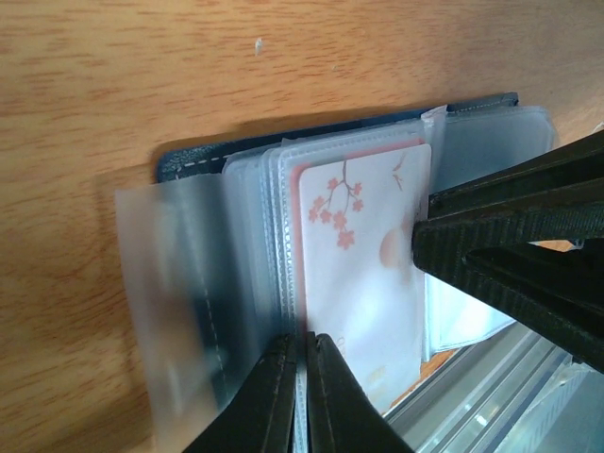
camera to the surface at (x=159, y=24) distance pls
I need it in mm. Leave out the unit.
70
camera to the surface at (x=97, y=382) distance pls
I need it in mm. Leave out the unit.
77
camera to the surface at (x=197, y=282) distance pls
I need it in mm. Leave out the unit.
82
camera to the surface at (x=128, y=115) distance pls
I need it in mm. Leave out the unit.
71
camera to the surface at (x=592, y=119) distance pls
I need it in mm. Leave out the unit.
238
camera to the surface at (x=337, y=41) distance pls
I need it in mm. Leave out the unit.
98
